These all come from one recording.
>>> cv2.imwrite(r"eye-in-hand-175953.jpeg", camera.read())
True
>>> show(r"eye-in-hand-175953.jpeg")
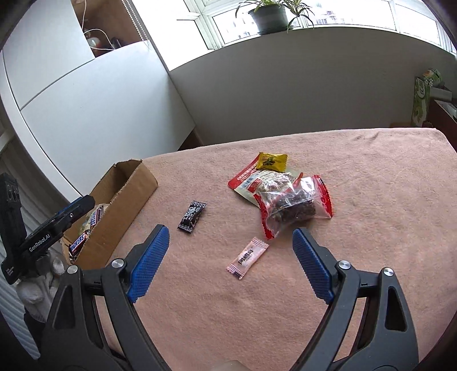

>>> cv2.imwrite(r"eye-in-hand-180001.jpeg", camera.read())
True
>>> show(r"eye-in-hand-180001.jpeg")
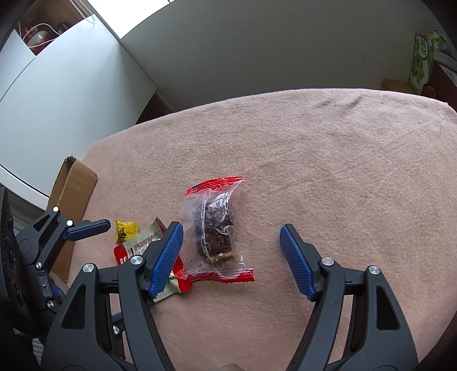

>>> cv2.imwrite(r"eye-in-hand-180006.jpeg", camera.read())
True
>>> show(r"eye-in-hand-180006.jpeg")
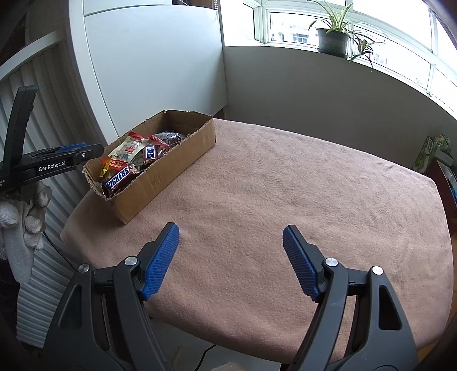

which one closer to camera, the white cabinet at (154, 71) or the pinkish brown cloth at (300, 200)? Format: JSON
{"estimate": "pinkish brown cloth"}
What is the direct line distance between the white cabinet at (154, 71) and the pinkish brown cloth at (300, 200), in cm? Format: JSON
{"estimate_cm": 49.6}
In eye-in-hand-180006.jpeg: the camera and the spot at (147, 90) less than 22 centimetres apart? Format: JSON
{"estimate": false}
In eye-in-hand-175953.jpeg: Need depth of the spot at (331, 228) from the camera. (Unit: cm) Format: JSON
{"estimate_cm": 16.1}
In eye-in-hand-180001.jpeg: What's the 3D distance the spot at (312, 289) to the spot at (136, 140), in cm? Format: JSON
{"estimate_cm": 30.0}
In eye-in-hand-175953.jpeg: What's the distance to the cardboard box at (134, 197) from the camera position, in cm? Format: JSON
{"estimate_cm": 29.3}
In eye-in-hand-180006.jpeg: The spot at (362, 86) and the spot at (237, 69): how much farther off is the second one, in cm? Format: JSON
{"estimate_cm": 21.1}
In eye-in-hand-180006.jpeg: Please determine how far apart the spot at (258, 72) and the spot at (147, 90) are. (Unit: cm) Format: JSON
{"estimate_cm": 51.3}
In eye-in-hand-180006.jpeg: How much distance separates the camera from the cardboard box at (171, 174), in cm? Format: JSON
{"estimate_cm": 29.3}
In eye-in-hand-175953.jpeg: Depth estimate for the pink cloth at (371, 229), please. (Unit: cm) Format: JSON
{"estimate_cm": 13.7}
